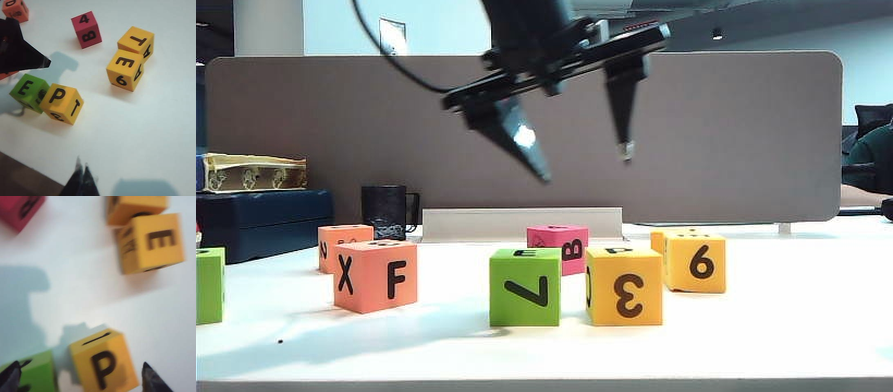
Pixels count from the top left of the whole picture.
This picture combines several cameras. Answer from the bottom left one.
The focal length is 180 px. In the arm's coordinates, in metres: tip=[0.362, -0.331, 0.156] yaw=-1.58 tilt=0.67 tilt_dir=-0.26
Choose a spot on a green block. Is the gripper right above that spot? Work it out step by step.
Green block: at (38, 373)
Spot straight below the gripper: (69, 343)
Gap right in the picture ≈ -0.027 m
Gap up in the picture ≈ -0.020 m
Picture right, in the arm's axes = (cos(yaw), sin(yaw)) = (cos(-1.58), sin(-1.58)) = (-0.009, -1.000)
Picture up, in the arm's axes = (-sin(yaw), cos(yaw)) = (1.000, -0.009)
Move = gap right · picture right + gap up · picture up = -0.027 · (-0.009, -1.000) + (-0.020) · (1.000, -0.009) = (-0.020, 0.027) m
New position = tip + move = (0.362, -0.331) + (-0.020, 0.027) = (0.342, -0.304) m
Distance to move = √((-0.020)² + 0.027²) = 0.034 m
Lined up (within 0.02 m)? 0.034 ≥ 0.02, so no
